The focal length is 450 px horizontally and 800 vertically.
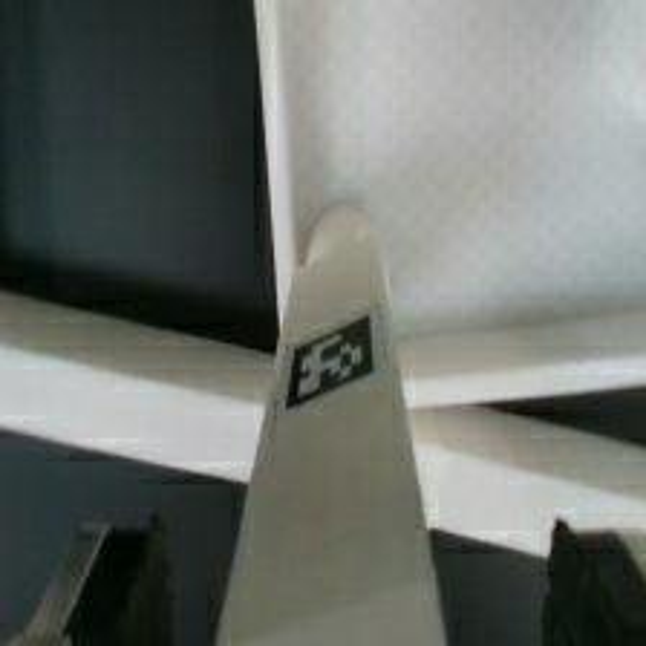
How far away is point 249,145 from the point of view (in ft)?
0.621

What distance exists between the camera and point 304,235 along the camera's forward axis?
192 mm

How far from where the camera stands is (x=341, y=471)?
0.263 feet

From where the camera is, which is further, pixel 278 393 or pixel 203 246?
pixel 203 246

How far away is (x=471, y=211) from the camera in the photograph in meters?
0.189

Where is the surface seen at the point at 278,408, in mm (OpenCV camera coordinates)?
(-11, 11, 101)

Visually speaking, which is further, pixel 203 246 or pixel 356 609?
pixel 203 246

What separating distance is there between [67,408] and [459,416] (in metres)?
0.161

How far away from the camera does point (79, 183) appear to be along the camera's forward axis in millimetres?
193

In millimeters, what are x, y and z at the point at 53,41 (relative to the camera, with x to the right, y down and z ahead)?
(-109, -62, 182)

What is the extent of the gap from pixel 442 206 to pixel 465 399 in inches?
1.81

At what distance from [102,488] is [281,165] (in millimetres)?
135

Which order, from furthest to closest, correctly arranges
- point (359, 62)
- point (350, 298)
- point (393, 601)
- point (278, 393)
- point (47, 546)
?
point (47, 546) > point (359, 62) > point (350, 298) > point (278, 393) > point (393, 601)

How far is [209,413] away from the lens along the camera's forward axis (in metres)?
0.181

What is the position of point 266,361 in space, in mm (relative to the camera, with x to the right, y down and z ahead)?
(-27, 11, 201)

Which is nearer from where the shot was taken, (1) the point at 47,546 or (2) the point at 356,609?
(2) the point at 356,609

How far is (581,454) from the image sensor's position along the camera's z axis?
0.197 metres

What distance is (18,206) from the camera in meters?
0.195

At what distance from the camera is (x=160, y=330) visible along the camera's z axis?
20.4 centimetres

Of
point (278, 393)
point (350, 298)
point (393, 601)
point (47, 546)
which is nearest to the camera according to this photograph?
point (393, 601)

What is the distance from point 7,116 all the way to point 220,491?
5.06 inches

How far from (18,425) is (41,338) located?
0.021m

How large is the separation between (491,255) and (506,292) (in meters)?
0.012
